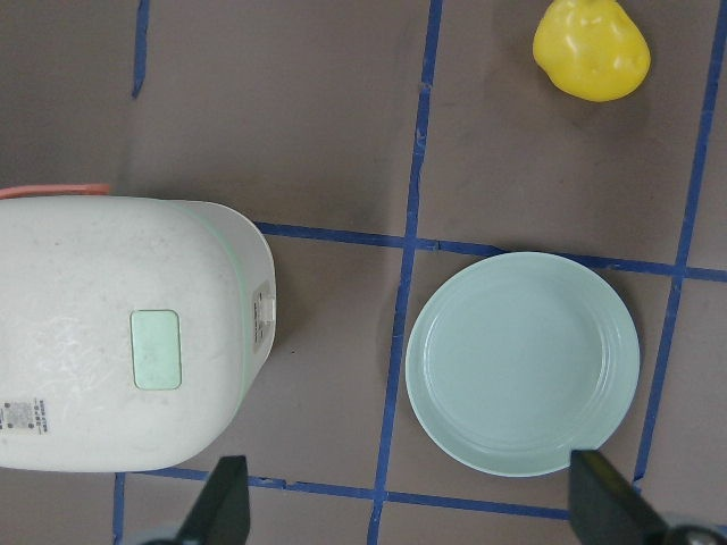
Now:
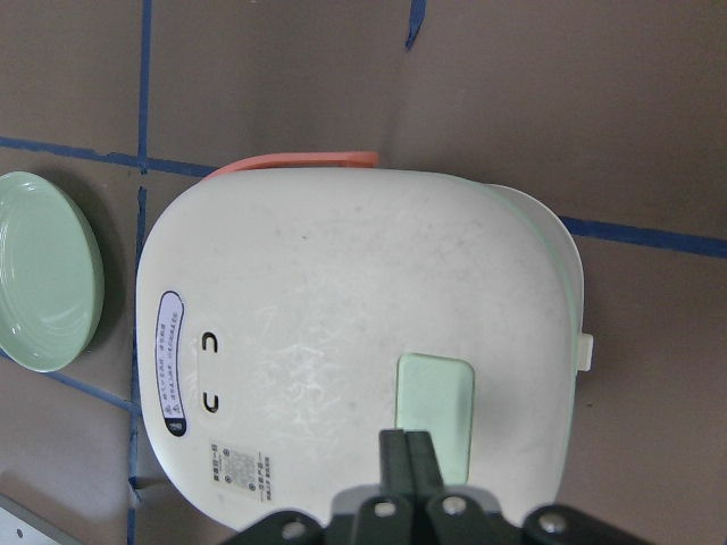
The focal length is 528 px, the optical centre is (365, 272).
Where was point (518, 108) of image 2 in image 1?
[222, 146]
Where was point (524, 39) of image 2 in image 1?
[221, 98]
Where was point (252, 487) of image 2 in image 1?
[31, 426]
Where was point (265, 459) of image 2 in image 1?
[40, 402]
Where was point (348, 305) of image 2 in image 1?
[92, 285]
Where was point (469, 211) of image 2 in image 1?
[167, 221]
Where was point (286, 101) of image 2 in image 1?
[28, 135]
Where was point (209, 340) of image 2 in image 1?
out of view
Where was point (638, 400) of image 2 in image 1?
[322, 342]
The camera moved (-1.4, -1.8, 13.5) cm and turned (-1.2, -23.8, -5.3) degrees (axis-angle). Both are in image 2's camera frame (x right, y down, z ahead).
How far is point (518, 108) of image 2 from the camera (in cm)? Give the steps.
In image 1: (222, 146)
Lens distortion: small
With the camera's turn undone = (222, 146) rotated by (1.2, 23.8, 5.3) degrees = (457, 134)
Shift in x = 457 - 518 = -61 px
Pixels from centre = 457 - 365 = 92 px
Depth = (focal length × move right - pixels from centre × move ahead) / shift = (528 × (-1.4) - 92 × 13.5) / (-61) = (-739.2 - 1242) / (-61) = -1981.2 / (-61) = 32.5 cm
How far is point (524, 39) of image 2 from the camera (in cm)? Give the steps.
In image 1: (221, 98)
Lens distortion: small
With the camera's turn undone = (221, 98) rotated by (1.2, 23.8, 5.3) degrees = (461, 87)
Shift in x = 461 - 524 = -63 px
Pixels from centre = 461 - 365 = 96 px
Depth = (focal length × move right - pixels from centre × move ahead) / shift = (528 × (-1.4) - 96 × 13.5) / (-63) = (-739.2 - 1296) / (-63) = -2035.2 / (-63) = 32.3 cm
